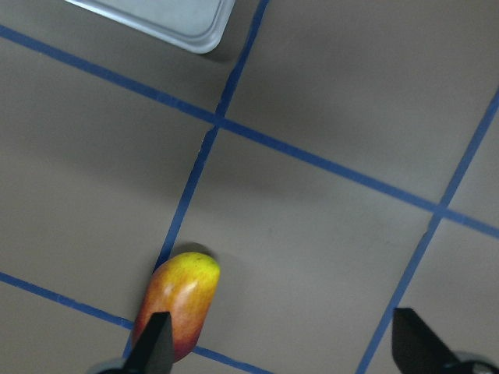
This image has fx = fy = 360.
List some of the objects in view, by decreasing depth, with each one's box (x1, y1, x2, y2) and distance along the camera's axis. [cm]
red and yellow mango: [132, 252, 220, 362], 32.9 cm
white plastic tray: [66, 0, 235, 54], 30.9 cm

